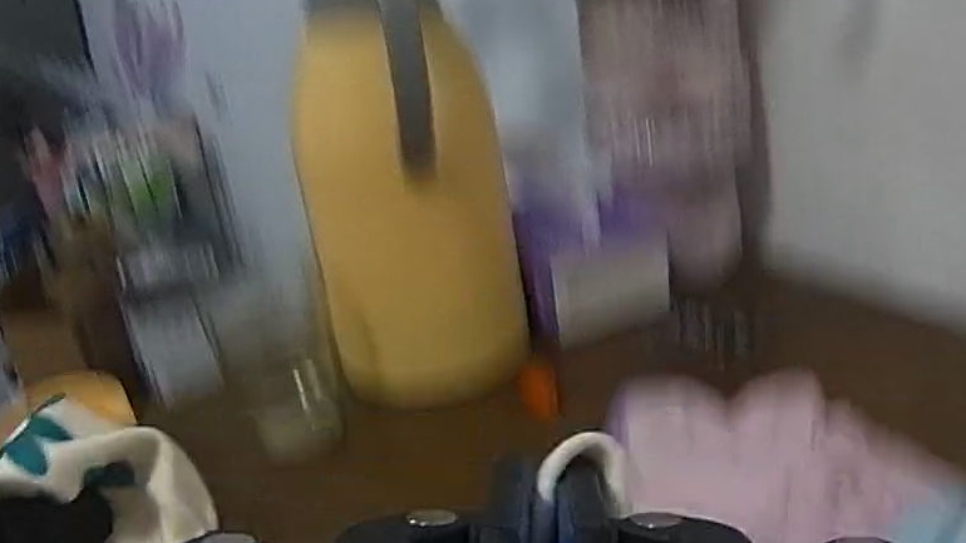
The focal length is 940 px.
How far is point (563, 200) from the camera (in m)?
0.69
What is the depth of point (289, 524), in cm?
53.4
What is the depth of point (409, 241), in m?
0.59
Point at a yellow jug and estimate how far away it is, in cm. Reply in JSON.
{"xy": [395, 132], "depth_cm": 55.2}
